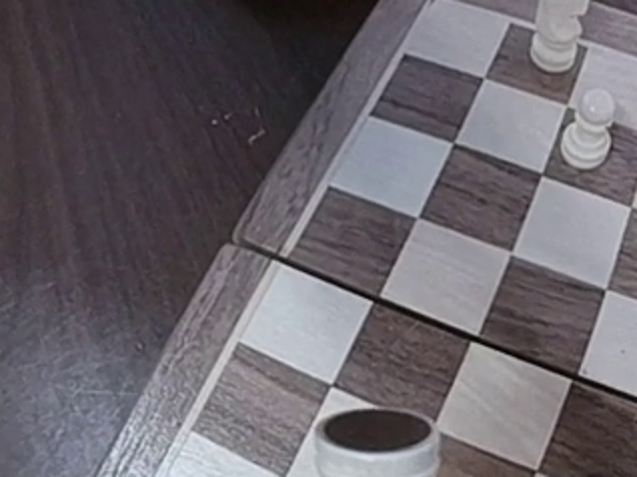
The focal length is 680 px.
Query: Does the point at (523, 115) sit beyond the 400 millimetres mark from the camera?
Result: No
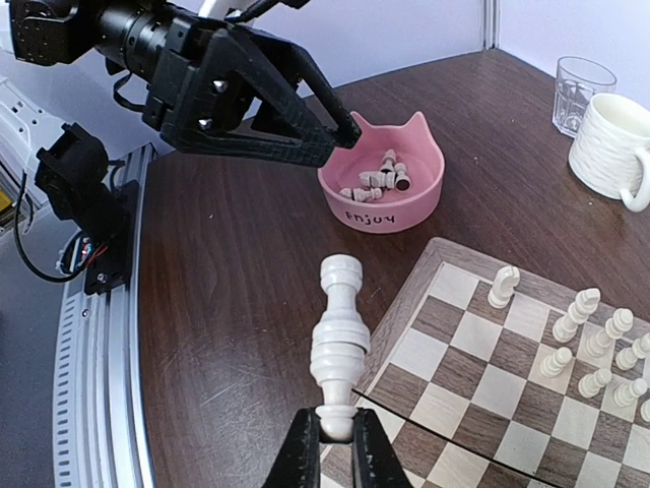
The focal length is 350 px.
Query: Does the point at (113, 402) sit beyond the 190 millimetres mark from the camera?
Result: Yes
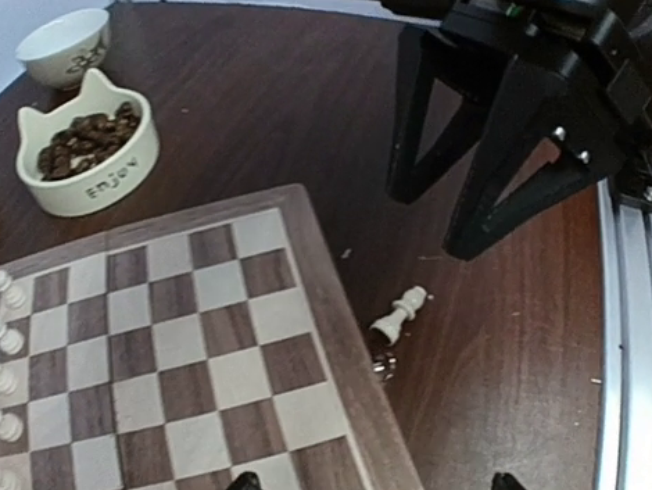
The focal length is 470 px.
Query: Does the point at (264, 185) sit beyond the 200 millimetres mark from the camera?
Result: Yes
